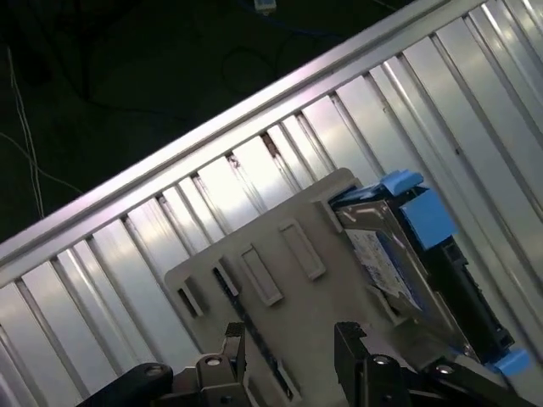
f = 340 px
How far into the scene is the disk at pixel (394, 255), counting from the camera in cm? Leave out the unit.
20.6
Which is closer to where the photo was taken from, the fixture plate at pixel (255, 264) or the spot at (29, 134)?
fixture plate at pixel (255, 264)
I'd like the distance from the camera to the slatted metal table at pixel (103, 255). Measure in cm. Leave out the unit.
33.0
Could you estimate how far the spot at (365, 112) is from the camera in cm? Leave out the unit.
33.7
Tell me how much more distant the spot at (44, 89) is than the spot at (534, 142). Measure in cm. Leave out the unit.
82.9
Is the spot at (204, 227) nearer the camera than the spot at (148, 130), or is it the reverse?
spot at (204, 227)
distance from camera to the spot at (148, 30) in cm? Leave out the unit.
116.6
